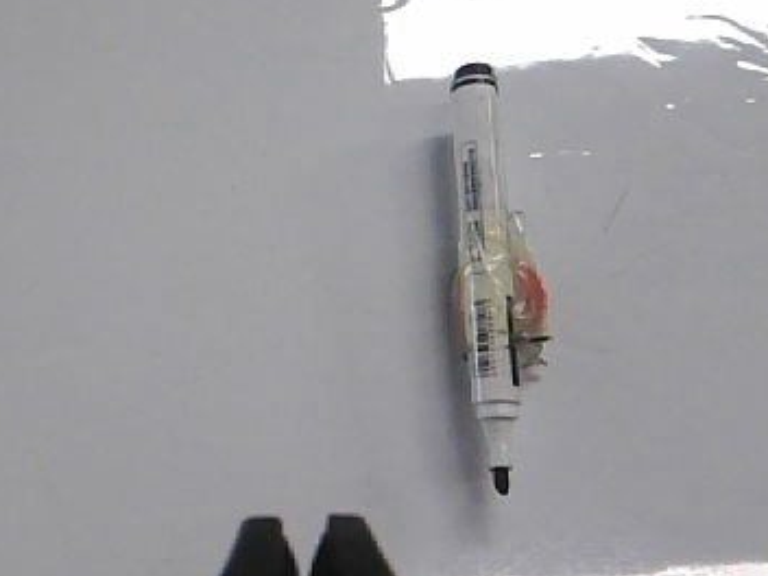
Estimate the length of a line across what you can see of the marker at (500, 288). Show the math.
Physical size: about 12.6 cm
Endpoints: (486, 65), (512, 463)
Size in pixels = sqrt((512 - 486)^2 + (463 - 65)^2) = 399 px
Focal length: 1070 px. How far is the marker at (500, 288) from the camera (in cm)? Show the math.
Depth = focal length * physical size / size in pixels = 1070 * 12.6 / 399 = 33.8 cm
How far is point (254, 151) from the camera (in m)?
0.365
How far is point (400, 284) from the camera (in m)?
0.350
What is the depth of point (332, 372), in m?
0.341
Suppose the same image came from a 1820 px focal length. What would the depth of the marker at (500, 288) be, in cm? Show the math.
Depth = focal length * physical size / size in pixels = 1820 * 12.6 / 399 = 57.5 cm
